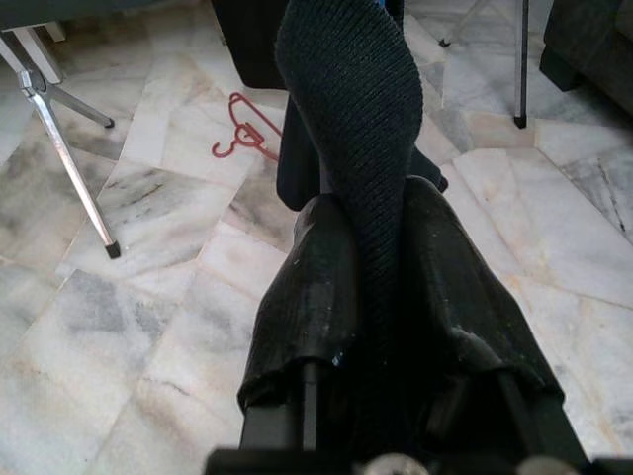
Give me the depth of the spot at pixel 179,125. 42.4 inches
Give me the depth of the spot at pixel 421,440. 2.6 inches
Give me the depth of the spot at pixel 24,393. 28.2 inches
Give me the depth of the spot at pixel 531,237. 33.8 inches
